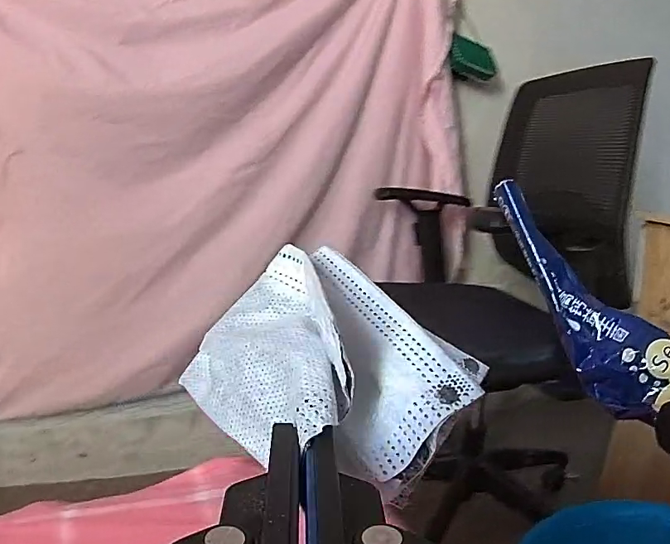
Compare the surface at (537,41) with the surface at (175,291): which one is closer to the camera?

the surface at (175,291)

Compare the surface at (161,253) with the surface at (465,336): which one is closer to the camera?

the surface at (465,336)

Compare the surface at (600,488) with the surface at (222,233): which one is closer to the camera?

the surface at (600,488)

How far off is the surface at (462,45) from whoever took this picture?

122cm

